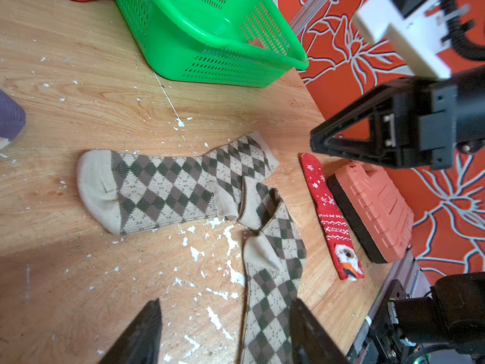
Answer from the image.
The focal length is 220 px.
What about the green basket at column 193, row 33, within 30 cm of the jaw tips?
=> yes
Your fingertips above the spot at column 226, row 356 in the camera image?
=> yes
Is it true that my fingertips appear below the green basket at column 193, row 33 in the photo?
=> yes
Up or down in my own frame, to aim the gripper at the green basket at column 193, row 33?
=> up
